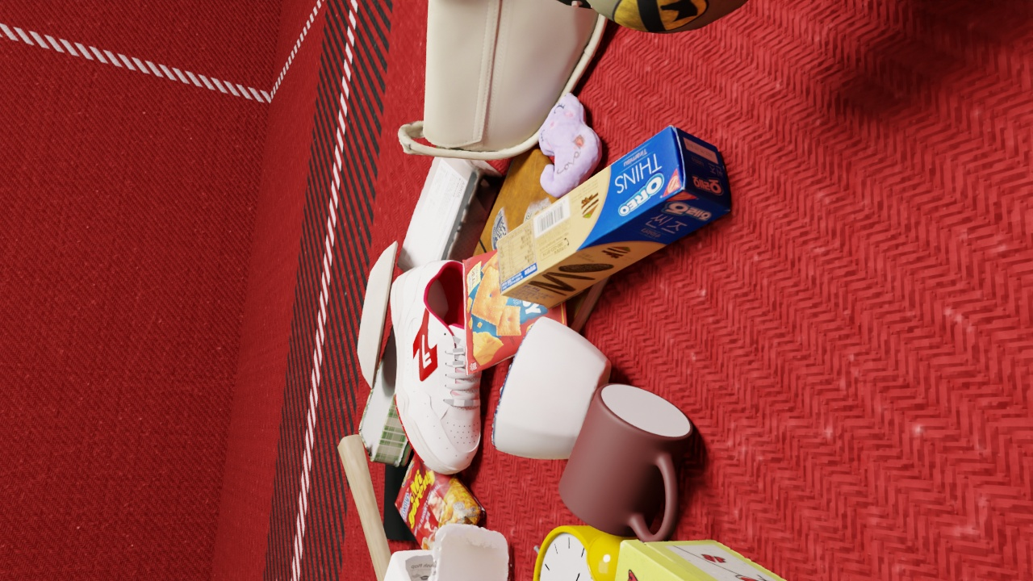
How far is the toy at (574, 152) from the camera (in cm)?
71.0
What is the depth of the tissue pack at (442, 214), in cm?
91.9
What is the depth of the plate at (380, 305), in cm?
93.5
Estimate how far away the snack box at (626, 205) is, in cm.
58.9
